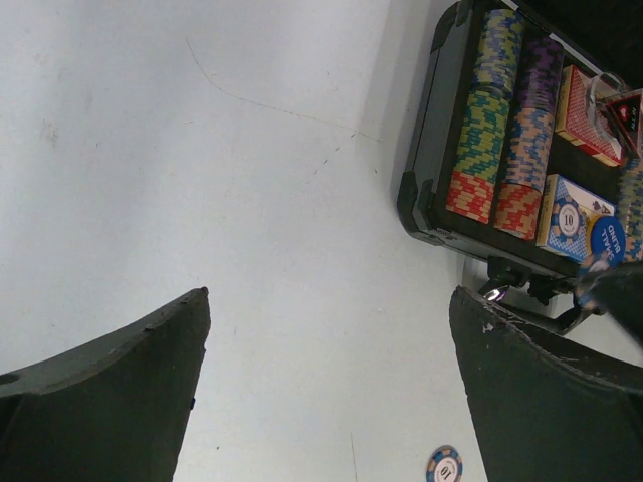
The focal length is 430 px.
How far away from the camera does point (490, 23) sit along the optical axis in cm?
34.6

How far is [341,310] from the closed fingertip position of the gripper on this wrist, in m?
0.193

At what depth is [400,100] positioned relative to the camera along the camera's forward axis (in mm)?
370

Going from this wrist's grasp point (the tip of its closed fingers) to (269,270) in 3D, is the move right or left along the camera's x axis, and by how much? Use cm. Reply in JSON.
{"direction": "left", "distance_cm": 4.0}

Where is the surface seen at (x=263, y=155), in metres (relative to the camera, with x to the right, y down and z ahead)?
(-0.042, -0.062, 0.314)

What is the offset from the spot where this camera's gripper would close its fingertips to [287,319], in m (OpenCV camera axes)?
(-0.027, 0.039, 0.169)

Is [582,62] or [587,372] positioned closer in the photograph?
[587,372]

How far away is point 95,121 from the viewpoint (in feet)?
0.877

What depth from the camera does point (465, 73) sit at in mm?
335

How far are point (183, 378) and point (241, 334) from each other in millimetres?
184

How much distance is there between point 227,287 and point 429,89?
0.761 ft

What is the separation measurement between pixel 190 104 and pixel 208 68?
0.097 feet

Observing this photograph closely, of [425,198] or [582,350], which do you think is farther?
[425,198]

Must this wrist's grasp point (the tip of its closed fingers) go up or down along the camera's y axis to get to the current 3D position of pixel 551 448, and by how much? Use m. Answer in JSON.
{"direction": "down", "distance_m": 0.019}

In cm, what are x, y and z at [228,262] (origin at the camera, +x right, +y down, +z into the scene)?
(-6.4, 1.5, 30.1)

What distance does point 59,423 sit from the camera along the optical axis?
68 millimetres

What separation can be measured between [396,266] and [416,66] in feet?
0.583

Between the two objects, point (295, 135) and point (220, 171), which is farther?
point (295, 135)

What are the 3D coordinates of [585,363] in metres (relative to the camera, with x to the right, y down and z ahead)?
(0.049, 0.023, 0.079)

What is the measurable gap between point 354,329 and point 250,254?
104mm

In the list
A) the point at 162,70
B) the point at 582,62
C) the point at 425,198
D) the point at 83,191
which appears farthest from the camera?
the point at 582,62

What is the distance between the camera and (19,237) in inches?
9.77

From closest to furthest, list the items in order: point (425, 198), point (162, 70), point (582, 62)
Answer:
point (162, 70) < point (425, 198) < point (582, 62)

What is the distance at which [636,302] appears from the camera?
248 mm

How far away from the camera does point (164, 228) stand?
0.928ft

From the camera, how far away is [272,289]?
0.314 metres
